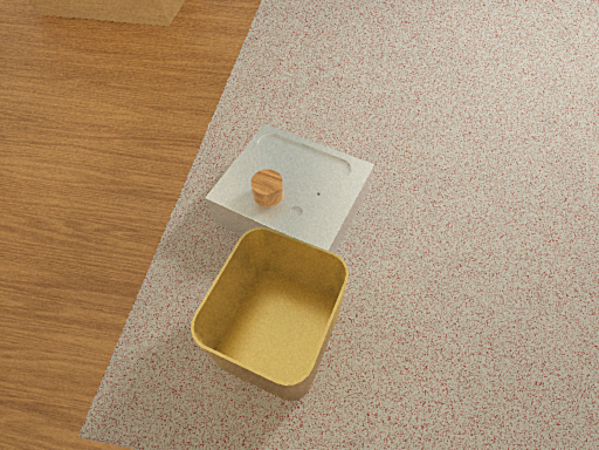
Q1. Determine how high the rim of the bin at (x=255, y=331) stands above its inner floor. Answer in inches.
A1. 4.3 inches

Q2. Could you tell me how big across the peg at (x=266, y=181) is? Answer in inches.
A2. 1.6 inches

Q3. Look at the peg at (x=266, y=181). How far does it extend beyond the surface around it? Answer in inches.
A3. 1.1 inches

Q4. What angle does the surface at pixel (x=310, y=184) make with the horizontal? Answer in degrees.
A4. 0°

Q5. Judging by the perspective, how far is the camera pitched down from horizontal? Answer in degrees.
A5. 58°

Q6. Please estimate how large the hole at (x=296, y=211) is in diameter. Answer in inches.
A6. 0.7 inches

